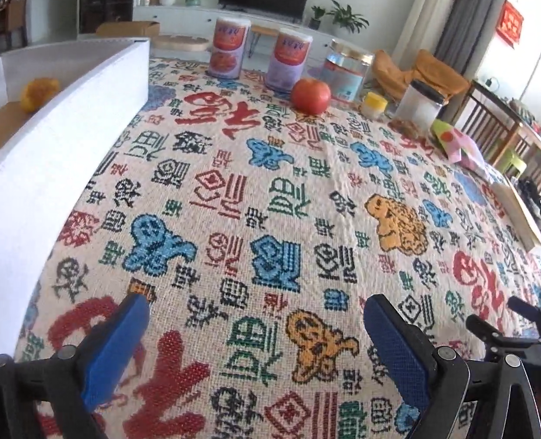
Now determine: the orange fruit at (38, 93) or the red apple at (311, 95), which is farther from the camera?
The red apple
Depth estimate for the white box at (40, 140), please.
13.6 centimetres
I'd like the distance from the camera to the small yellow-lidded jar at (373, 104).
48.1 centimetres
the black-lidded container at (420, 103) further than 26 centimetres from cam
Yes
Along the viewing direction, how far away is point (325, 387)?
16.4 centimetres
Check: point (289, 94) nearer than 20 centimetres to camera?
No
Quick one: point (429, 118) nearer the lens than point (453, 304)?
No
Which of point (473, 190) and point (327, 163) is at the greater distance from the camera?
Point (473, 190)
